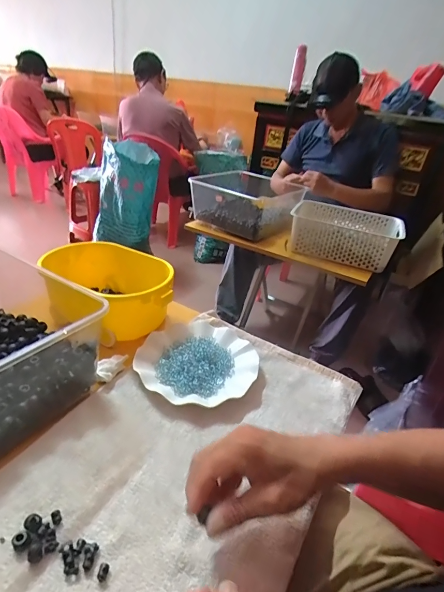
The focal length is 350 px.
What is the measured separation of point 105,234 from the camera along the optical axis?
68.64 inches

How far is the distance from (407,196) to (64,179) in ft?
7.451

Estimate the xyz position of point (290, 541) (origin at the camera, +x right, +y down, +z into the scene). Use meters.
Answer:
(0.068, 0.242, 0.341)

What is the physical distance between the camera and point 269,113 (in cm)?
172.7

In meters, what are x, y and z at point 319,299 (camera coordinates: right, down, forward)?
(0.428, 0.015, 1.517)

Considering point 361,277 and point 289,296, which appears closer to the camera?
point 361,277

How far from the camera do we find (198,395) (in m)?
0.480

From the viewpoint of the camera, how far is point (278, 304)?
168.3cm

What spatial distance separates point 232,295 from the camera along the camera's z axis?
214.9 cm

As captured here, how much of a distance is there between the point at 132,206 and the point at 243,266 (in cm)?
75.1

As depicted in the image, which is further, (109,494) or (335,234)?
(335,234)

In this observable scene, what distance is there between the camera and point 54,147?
2.473 meters

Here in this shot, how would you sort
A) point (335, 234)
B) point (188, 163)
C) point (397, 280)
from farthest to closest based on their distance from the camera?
point (188, 163), point (397, 280), point (335, 234)

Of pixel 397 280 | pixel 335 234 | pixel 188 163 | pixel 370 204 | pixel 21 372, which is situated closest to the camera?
pixel 21 372

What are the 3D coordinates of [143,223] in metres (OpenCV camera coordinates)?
(-0.379, -0.346, 1.660)

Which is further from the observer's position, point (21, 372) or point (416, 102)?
point (416, 102)

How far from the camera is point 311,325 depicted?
1607mm

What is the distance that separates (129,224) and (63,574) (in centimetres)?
149.5

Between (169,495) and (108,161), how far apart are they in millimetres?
1528

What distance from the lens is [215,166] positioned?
6.036 feet

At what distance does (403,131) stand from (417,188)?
30.5cm

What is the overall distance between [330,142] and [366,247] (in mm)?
746

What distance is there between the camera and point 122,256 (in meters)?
0.679
